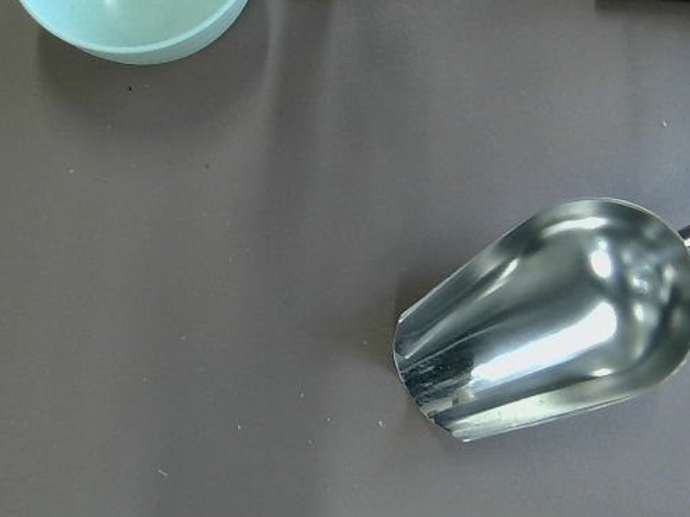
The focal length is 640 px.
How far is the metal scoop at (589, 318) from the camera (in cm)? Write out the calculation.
Actual size ≈ 9.8 cm
Edge pixels: (560, 204), (611, 402)
Size in pixels = √((611 − 560)² + (402 − 204)²) = 204 px
Depth = focal length × actual size / size in pixels = 640 × 9.8 / 204 = 30.7 cm
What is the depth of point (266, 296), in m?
0.353
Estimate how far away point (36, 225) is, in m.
0.364
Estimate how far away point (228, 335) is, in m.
0.351
